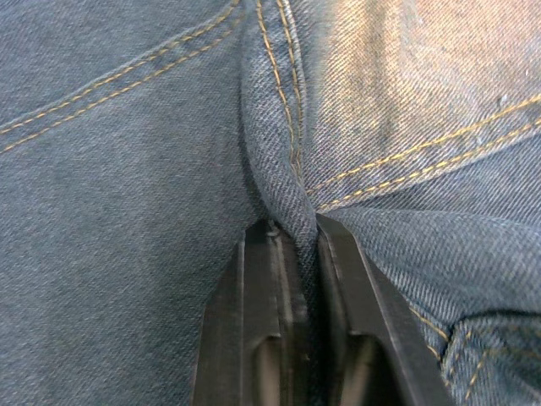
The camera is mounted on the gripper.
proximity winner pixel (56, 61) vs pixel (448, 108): pixel (448, 108)
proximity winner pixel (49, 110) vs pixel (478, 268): pixel (478, 268)
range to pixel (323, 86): 9.6 centimeters
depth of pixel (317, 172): 9.4 centimeters
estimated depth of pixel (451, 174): 9.3 centimeters
